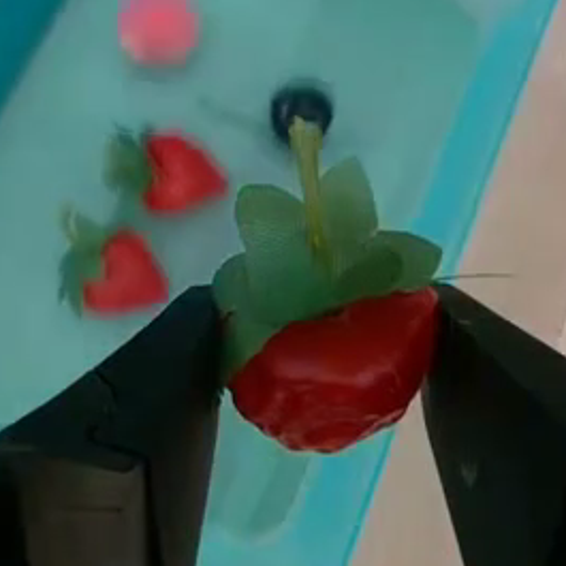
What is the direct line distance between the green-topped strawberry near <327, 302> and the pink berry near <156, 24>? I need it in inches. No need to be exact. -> 8
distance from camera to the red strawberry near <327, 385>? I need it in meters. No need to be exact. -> 0.08
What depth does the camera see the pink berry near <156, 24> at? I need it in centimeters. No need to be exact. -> 26
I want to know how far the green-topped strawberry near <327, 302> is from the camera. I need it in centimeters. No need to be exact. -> 9
